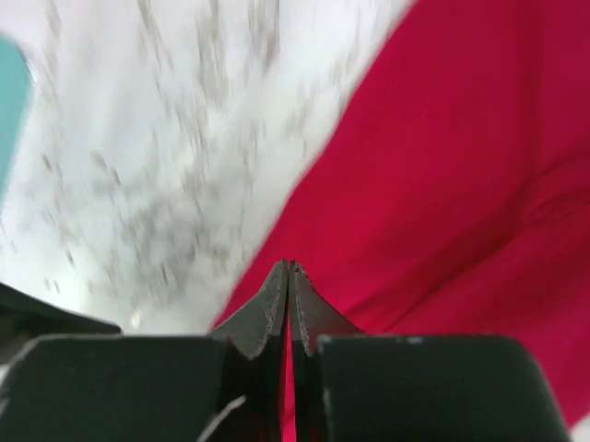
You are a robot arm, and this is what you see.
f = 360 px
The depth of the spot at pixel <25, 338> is 21cm.
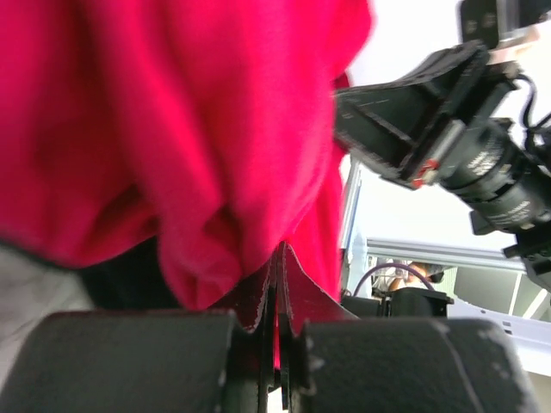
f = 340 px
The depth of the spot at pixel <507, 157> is 23cm.
